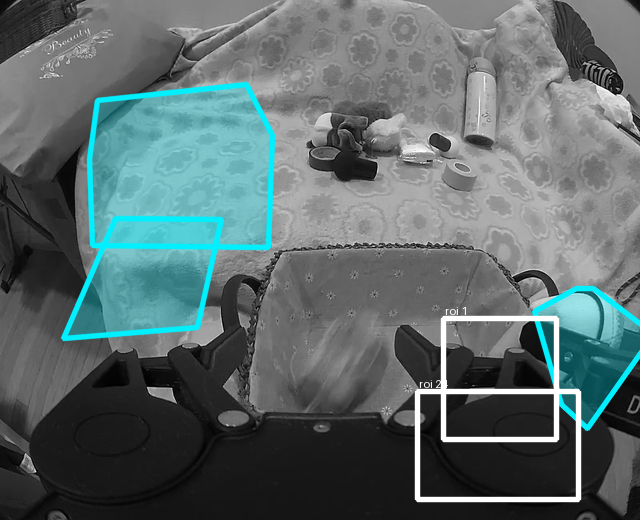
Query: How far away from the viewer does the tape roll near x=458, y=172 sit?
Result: Approximately 36.3 cm.
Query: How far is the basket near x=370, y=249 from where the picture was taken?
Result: Looks like 29.2 cm.
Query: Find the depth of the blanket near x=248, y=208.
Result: Depth: 32.8 cm.
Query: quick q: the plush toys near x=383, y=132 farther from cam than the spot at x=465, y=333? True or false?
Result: true
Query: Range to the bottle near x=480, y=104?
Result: I'd estimate 44.8 cm.
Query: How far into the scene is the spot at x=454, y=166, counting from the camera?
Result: Approximately 37.3 cm.
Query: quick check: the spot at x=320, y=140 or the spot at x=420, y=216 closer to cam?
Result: The spot at x=420, y=216, I think.
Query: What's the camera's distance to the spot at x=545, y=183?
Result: Its depth is about 39.1 cm.
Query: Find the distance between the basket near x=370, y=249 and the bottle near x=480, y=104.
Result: Around 41.0 cm.
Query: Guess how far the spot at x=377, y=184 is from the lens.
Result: Somewhere near 37.1 cm.
